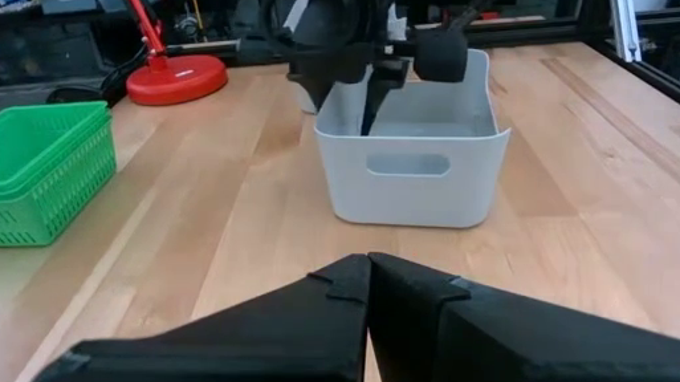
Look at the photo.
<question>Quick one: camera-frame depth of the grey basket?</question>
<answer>around 33.0 centimetres</answer>
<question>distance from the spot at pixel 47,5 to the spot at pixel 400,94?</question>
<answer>around 162.1 centimetres</answer>
